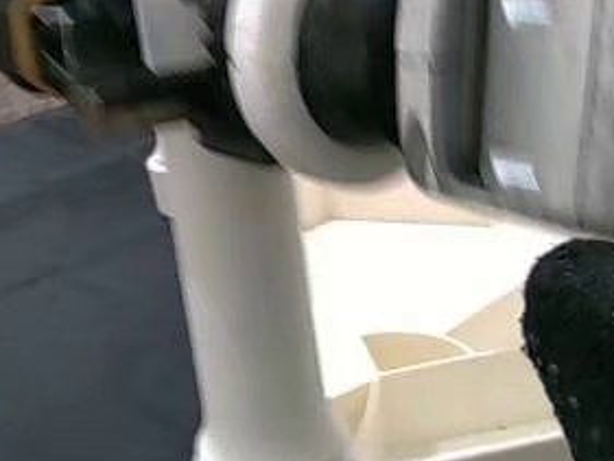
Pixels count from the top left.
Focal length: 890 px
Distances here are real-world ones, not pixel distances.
what is distance between point (226, 285) and point (149, 411)
No need to be exact. Tell me briefly.
approx 158 mm

What depth does the camera see point (503, 169) at? No need to be exact. Tell me briefly.
About 137 mm from the camera.

How far does the camera sit from point (149, 411)? No need to be exact. Answer in a sentence.
It's about 379 mm away.

What's the length of the vector from point (289, 431) to point (440, 385)? No need to be exact. Tell me briefly.
Estimated: 53 mm.

Tell me the distance from the viewpoint to point (226, 285). No need to be exact. Answer in a sentence.
The depth is 242 mm.

